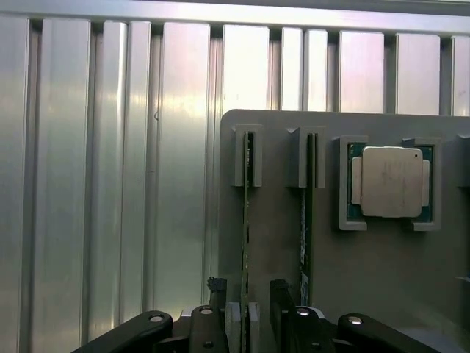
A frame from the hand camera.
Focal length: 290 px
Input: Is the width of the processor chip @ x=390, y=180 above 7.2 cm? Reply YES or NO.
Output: NO
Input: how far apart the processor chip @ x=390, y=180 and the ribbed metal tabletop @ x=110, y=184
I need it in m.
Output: ~0.177 m
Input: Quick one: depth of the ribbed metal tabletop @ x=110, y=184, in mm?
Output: ~191 mm
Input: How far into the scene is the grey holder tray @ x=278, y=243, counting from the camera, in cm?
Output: ~18.5 cm
